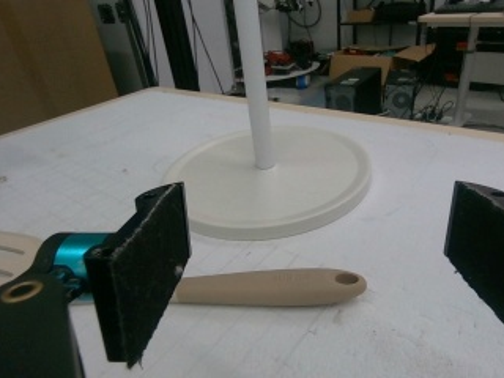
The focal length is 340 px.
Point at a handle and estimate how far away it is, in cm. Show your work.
Position in the image: (285, 287)
Opposite edges: (270, 271), (270, 304)
Size in pixels = 304 - 271 = 33 px
Real size ≈ 2.0 cm
Distance = focal length × real size / size in pixels = 340 × 2.0 / 33 = 20.6 cm
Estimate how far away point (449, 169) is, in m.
0.331
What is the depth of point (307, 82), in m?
3.142
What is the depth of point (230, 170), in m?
0.346
